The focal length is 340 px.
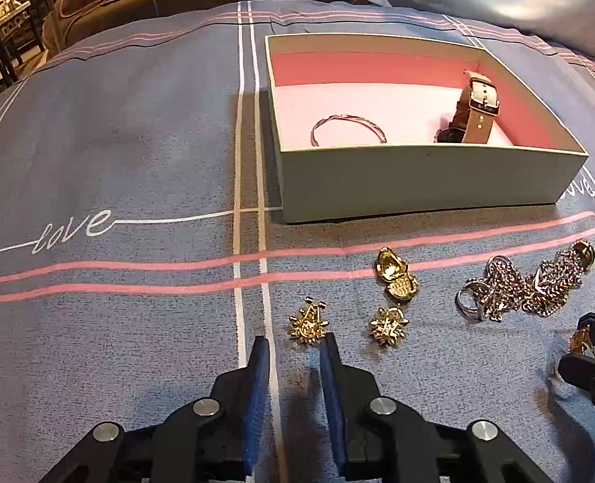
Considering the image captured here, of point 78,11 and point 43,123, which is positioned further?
point 78,11

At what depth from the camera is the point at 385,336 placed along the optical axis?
14.2 cm

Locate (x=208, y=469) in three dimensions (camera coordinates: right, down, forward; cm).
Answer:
(-2.1, 5.3, 6.3)

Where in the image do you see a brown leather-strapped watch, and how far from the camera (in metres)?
(472, 109), 0.170 metres

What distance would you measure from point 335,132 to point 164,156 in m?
0.119

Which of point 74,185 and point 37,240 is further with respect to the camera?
point 74,185

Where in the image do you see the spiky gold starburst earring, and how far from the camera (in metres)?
[307, 324], 0.146 metres

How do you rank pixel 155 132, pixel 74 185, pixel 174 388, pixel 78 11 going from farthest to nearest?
pixel 78 11 > pixel 155 132 > pixel 74 185 > pixel 174 388

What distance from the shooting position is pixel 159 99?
251 millimetres

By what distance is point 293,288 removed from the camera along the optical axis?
0.156 m

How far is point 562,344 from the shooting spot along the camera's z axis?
133 millimetres

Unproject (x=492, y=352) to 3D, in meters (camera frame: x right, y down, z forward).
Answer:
(0.096, 0.053, 0.136)

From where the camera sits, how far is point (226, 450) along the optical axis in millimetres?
66

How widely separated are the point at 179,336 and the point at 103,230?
0.083 m

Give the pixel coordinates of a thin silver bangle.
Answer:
(347, 128)

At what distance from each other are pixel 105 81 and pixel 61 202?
16.8 cm

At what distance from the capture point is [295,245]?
0.170 meters

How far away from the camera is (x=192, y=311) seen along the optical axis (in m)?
0.149

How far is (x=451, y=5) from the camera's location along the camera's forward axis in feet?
1.387

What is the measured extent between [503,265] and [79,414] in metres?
0.230
